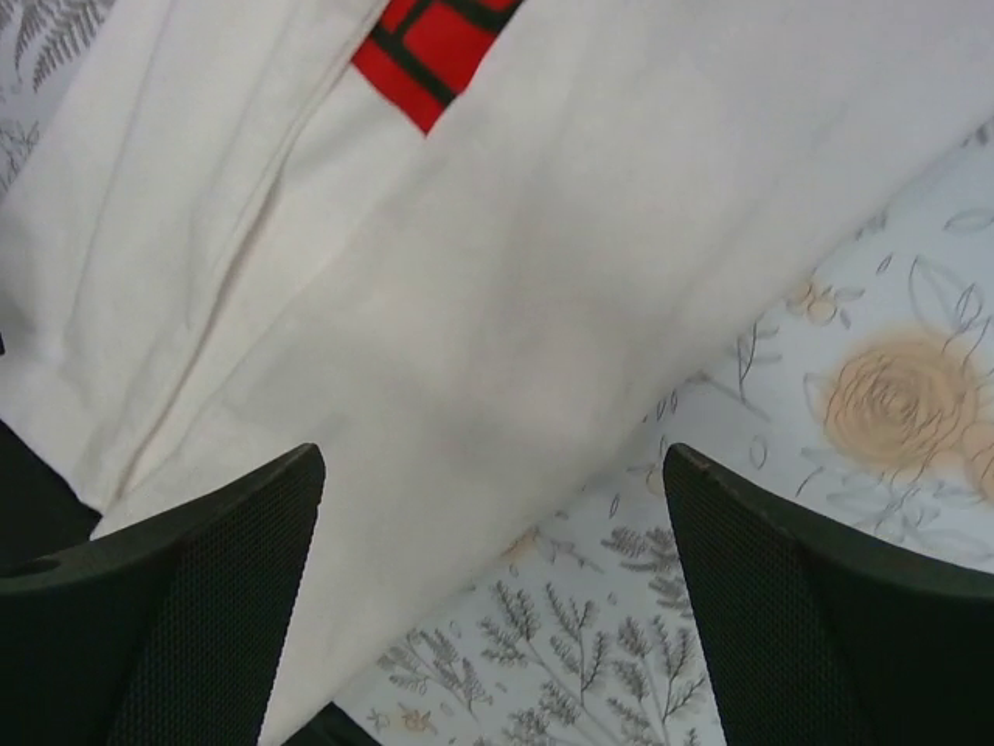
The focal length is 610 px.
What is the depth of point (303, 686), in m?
0.264
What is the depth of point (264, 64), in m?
0.223
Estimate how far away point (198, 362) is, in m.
0.252
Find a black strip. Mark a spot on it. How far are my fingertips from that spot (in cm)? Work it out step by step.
Where the fingertips would meet: pixel (491, 458), depth ≈ 14.9 cm
Black strip: pixel (412, 66), depth ≈ 21.0 cm
Forward = object depth - fingertip depth = 21.0 - 14.9 = 6.1 cm
Right of the fingertips ≈ -2.8 cm
Down from the fingertips ≈ -12.8 cm
Distance = √(forward² + right² + down²) = √(6.1² + (-2.8)² + (-12.8)²) = 14.5 cm
